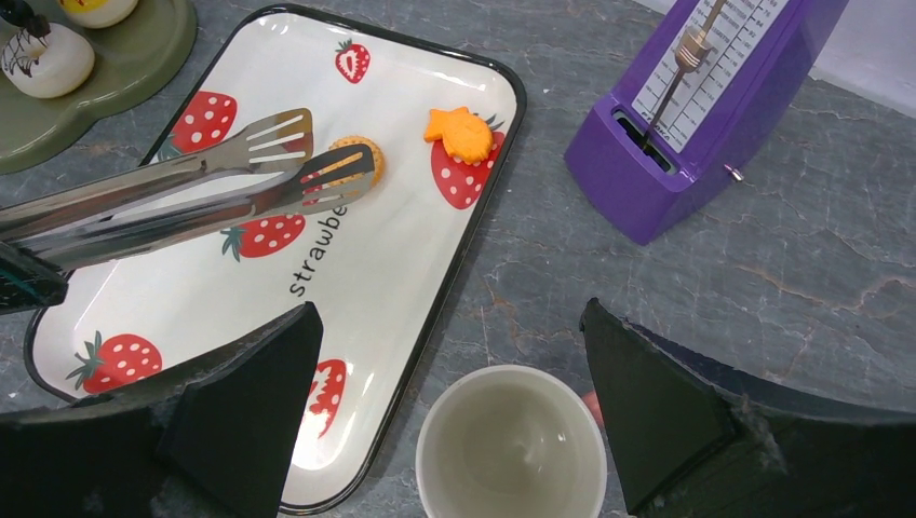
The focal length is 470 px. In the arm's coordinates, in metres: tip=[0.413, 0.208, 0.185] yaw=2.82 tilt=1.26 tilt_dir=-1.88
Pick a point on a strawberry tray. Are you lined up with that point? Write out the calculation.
Strawberry tray: at (364, 258)
Where the gripper would land, going straight down: (464, 378)
Offset right in the image ≈ -0.072 m
Offset up in the image ≈ 0.086 m
Image right, in the arm's axes = (cos(yaw), sin(yaw)) = (cos(2.82), sin(2.82)) = (-0.949, 0.316)
Image up, in the arm's axes = (-sin(yaw), cos(yaw)) = (-0.316, -0.949)
Move = offset right · image right + offset up · image up = -0.072 · (-0.949, 0.316) + 0.086 · (-0.316, -0.949) = (0.041, -0.104) m
New position = tip + move = (0.413, 0.208) + (0.041, -0.104) = (0.454, 0.104) m
Length of the move = √(0.041² + (-0.104)²) = 0.112 m
Lined up (within 0.02 m)? 0.112 ≥ 0.02, so no
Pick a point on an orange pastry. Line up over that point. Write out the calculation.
Orange pastry: at (459, 128)
Where the gripper would land, going straight down: (464, 378)
Offset right in the image ≈ -0.002 m
Offset up in the image ≈ 0.181 m
Image right, in the arm's axes = (cos(yaw), sin(yaw)) = (cos(2.82), sin(2.82)) = (-0.949, 0.316)
Image up, in the arm's axes = (-sin(yaw), cos(yaw)) = (-0.316, -0.949)
Move = offset right · image right + offset up · image up = -0.002 · (-0.949, 0.316) + 0.181 · (-0.316, -0.949) = (-0.055, -0.172) m
New position = tip + move = (0.413, 0.208) + (-0.055, -0.172) = (0.358, 0.036) m
Length of the move = √((-0.055)² + (-0.172)²) = 0.181 m
Lined up before moving (within 0.02 m)? 0.181 ≥ 0.02, so no
